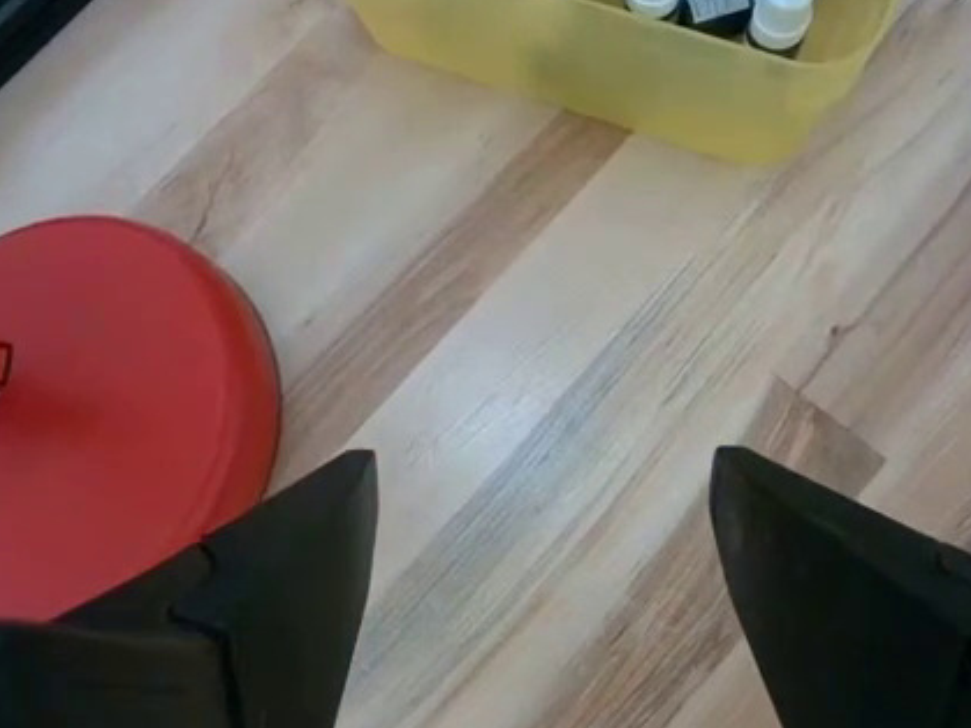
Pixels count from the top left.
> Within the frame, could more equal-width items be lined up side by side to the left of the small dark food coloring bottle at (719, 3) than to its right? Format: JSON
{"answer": "yes"}
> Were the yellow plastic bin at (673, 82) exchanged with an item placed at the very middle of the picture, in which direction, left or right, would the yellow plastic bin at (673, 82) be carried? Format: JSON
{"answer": "left"}
